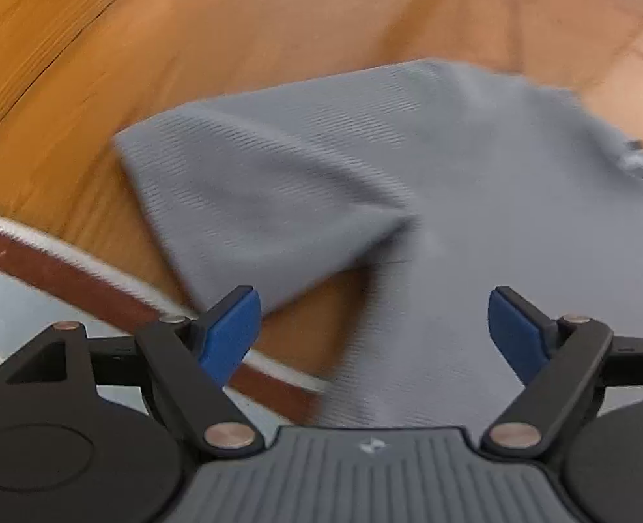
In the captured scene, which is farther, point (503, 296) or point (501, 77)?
point (501, 77)

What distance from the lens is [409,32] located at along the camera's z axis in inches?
16.28

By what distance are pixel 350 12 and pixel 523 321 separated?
0.37m

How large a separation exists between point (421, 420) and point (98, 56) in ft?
1.01

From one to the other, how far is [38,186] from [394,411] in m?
0.23

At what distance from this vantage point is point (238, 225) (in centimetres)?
25.8

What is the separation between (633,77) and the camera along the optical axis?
561 millimetres

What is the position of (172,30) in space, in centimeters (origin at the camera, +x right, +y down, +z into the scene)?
(-11.5, -16.8, 32.4)

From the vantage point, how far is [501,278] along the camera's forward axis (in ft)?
0.96

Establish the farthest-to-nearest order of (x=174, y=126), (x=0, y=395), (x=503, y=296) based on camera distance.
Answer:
1. (x=174, y=126)
2. (x=503, y=296)
3. (x=0, y=395)

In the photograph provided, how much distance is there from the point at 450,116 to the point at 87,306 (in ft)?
0.91

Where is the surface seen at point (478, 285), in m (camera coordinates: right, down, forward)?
(0.094, 0.016, 0.283)

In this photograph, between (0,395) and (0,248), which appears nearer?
(0,395)

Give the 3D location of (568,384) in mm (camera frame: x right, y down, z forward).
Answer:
(40, 22, 71)

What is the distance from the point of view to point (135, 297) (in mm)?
236

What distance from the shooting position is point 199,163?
0.864ft

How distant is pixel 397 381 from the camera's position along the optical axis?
23.7 cm

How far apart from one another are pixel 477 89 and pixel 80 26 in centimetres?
31.7

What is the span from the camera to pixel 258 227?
26.0 centimetres

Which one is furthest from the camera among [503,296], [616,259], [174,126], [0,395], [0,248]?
[616,259]

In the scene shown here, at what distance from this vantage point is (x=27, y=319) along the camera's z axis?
0.21m

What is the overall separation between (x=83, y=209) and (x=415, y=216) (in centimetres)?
19.4

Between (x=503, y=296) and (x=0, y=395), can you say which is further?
(x=503, y=296)
